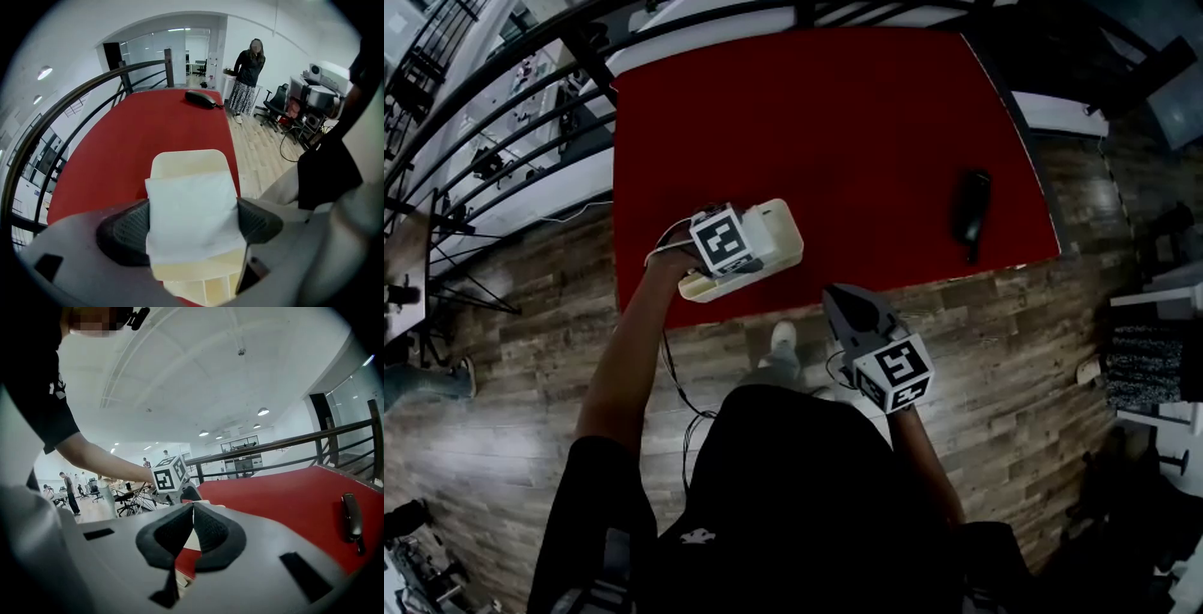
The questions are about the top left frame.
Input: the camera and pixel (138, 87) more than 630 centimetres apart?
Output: nope
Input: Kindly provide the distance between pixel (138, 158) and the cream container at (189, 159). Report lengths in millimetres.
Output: 215 millimetres
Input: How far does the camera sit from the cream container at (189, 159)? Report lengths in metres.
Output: 0.153 metres
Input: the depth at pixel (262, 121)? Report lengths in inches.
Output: 72.6 inches
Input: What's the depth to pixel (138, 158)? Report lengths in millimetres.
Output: 273 millimetres
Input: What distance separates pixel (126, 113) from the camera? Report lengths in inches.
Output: 17.8 inches
